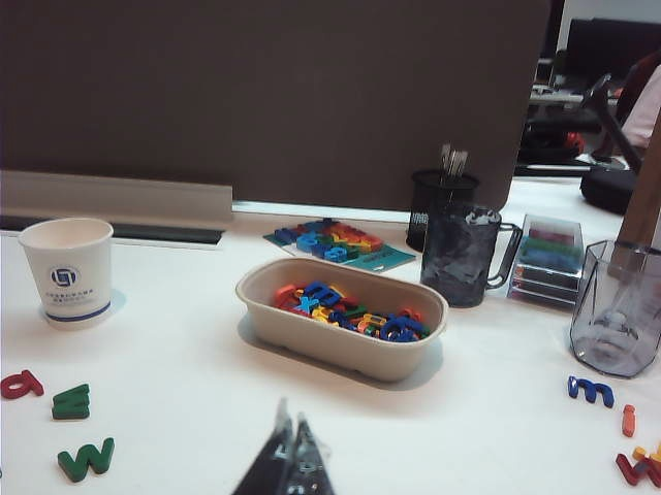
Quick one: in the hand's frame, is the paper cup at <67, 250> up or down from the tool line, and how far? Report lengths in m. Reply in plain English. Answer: For the arm to point straight at the paper cup at <67, 250>, its up/down shift in the gripper's own frame is 0.126 meters down.
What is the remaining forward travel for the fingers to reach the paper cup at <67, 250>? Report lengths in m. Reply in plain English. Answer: Only counting the approach direction, the paper cup at <67, 250> is forward of the fingertip plane by 0.265 meters.
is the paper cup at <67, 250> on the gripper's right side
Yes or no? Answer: no
